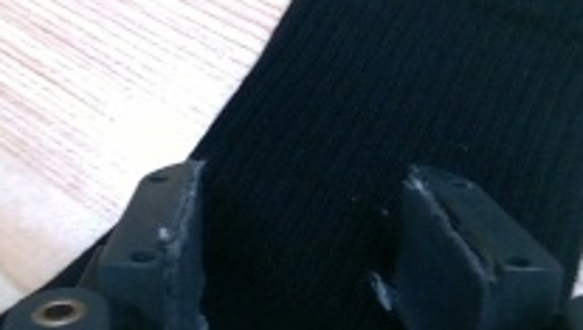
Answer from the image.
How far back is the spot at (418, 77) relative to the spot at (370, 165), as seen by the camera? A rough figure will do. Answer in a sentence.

Relative to the spot at (370, 165), the spot at (418, 77) is further back by 3 centimetres.

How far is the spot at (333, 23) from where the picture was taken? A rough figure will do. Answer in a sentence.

The z-distance from the camera to the spot at (333, 23) is 14 centimetres.

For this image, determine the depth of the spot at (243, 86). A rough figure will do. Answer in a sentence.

The distance from the camera to the spot at (243, 86) is 13 centimetres.

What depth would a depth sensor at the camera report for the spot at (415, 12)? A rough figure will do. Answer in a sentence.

From the lens, the spot at (415, 12) is about 14 centimetres away.

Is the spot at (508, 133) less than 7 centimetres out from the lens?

No.

